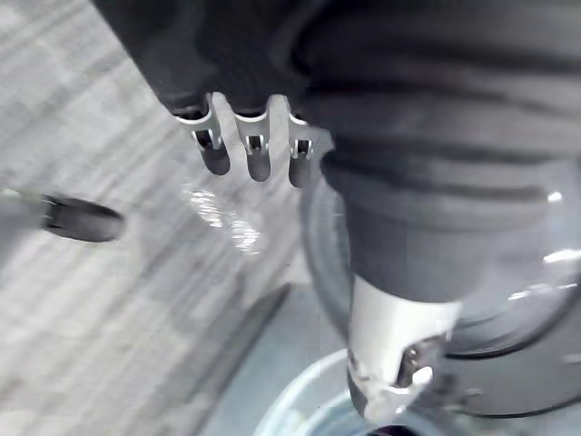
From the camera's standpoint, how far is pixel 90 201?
48.8 centimetres

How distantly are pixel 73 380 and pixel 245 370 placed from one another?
12.09 inches

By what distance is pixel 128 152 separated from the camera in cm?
51.8

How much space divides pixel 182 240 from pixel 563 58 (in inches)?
23.22

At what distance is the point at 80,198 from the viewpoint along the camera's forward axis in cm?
48.1

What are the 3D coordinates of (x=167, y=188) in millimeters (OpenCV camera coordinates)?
(-257, -77, 550)

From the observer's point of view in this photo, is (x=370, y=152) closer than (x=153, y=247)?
Yes

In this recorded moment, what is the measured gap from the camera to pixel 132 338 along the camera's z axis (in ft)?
1.69

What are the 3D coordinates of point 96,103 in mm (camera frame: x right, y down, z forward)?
(-359, -223, 497)

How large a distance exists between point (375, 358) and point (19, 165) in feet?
1.99

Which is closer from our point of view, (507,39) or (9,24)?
(507,39)

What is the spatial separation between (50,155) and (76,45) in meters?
0.20

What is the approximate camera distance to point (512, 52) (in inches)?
1.56

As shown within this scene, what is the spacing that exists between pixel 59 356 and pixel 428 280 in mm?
618

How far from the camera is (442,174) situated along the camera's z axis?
0.176ft

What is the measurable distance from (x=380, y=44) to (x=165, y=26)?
47mm

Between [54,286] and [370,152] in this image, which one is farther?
[54,286]

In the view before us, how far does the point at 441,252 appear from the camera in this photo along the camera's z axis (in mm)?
64

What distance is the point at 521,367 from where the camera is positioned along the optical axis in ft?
0.86

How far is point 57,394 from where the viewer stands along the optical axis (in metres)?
0.46

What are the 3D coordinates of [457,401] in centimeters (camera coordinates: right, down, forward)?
(18.4, 19.8, 31.3)

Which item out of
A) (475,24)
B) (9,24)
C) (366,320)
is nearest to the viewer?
(475,24)

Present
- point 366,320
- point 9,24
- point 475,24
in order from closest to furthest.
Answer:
point 475,24, point 366,320, point 9,24
